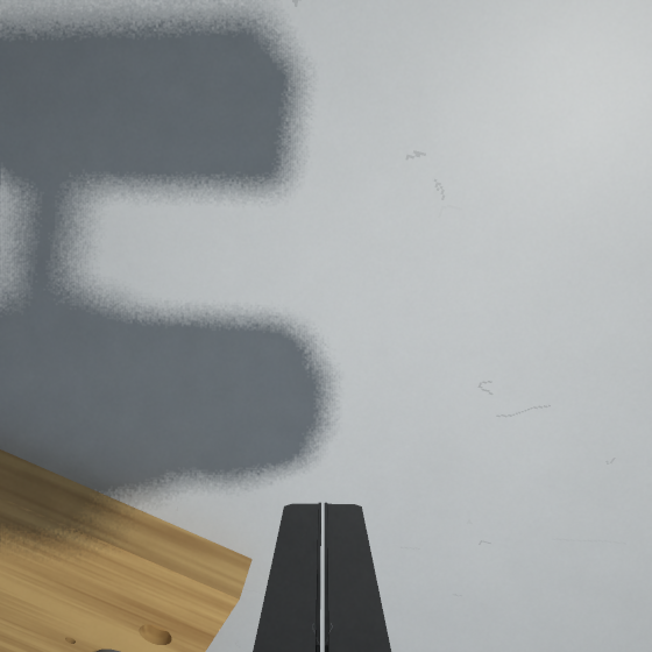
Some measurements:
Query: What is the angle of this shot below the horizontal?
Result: 63 deg
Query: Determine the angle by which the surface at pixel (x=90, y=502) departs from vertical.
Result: 0 deg
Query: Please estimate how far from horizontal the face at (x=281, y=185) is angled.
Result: 0 deg
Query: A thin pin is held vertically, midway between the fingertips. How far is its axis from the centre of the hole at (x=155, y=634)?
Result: 7 inches
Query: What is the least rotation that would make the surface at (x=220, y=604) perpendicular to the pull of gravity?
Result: 0 deg
